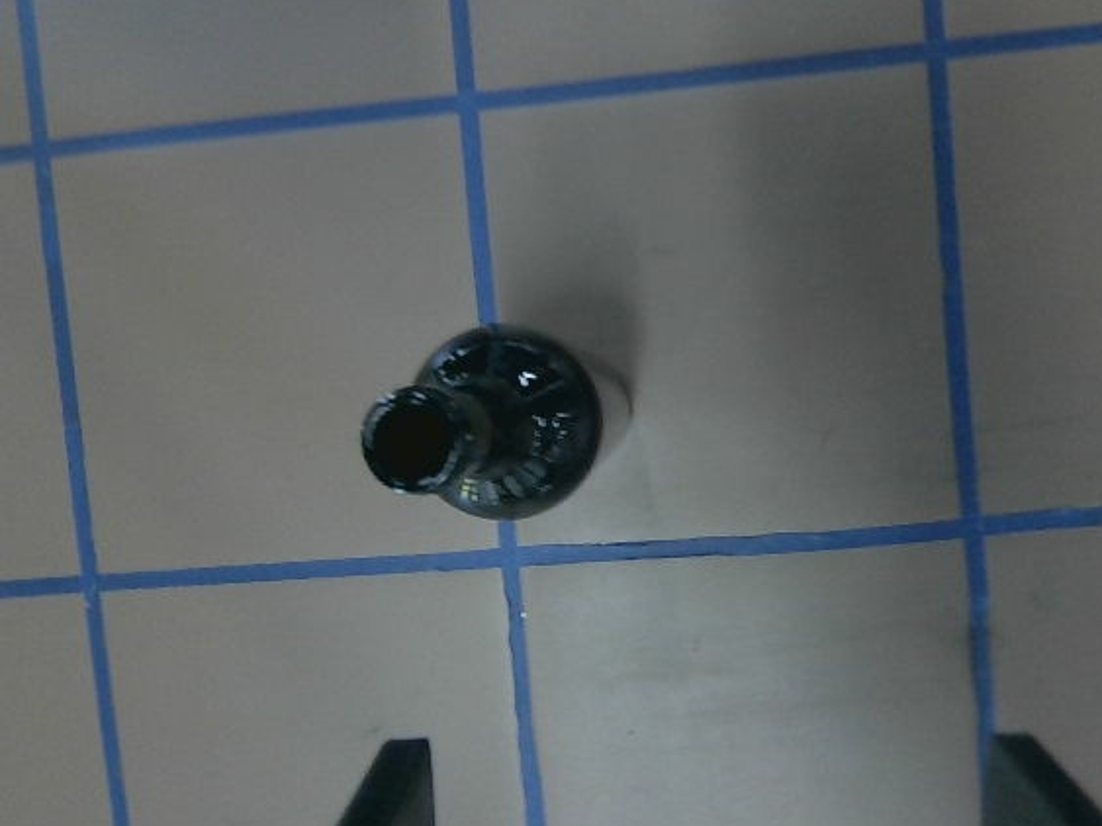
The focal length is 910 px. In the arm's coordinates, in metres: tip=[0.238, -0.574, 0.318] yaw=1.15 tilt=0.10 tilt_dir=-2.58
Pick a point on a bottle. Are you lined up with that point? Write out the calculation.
Bottle: pixel (498, 423)
Going straight down, the gripper lands at: (707, 511)
Gap right in the image: about -0.061 m
Gap up in the image: about 0.055 m
Image right, in the arm's axes = (cos(yaw), sin(yaw)) = (cos(1.15), sin(1.15)) = (0.408, 0.913)
Image up, in the arm's axes = (-sin(yaw), cos(yaw)) = (-0.913, 0.408)
Move = gap right * image right + gap up * image up = -0.061 * (0.408, 0.913) + 0.055 * (-0.913, 0.408) = (-0.075, -0.033) m
Goal = tip + move = (0.238, -0.574) + (-0.075, -0.033) = (0.163, -0.607) m
Distance to move = sqrt((-0.075)^2 + (-0.033)^2) = 0.082 m
Lined up (within 0.02 m)? 0.082 >= 0.02, so no
